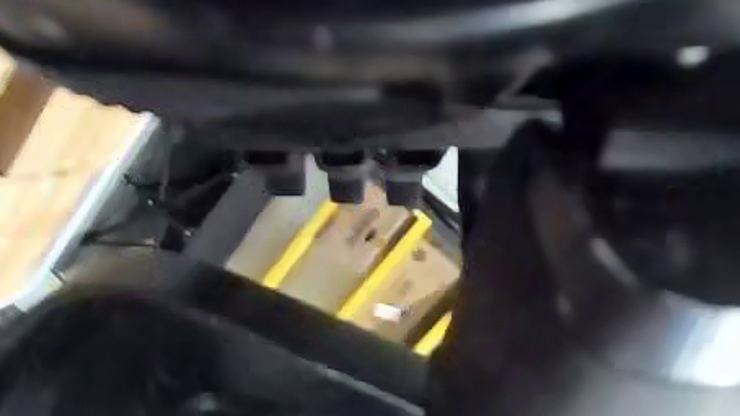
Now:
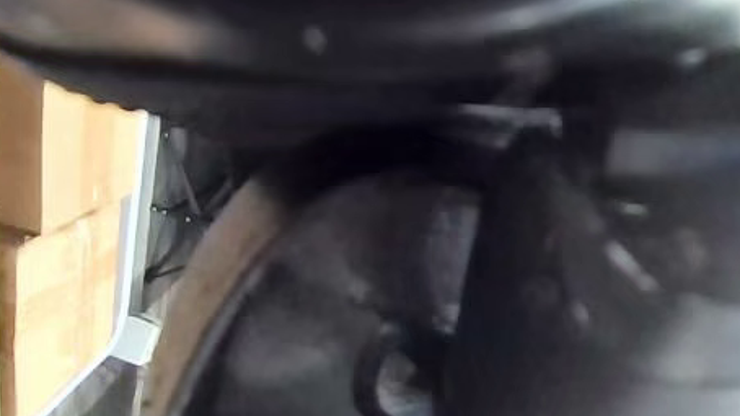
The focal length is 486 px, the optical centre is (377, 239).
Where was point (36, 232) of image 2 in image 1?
[2, 172]
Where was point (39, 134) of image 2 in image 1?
[50, 95]
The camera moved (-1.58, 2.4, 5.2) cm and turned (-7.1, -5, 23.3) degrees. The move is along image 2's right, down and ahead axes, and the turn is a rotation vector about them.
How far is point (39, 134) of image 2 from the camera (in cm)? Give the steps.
Match in image 1: (50, 95)
Lens distortion: small
Without the rotation = (50, 95) rotated by (7.1, 5, -23.3) degrees = (59, 170)
Disparity in y = 170 - 134 = 36 px
Pixels from centre = 170 - 239 = -69 px
Depth = (focal length * move down - pixels from centre * move ahead) / disparity = (486 * 2.4 - (-69) * 5.2) / 36 = (1166.4 - (-358.8)) / 36 = 1525.2 / 36 = 42.4 cm
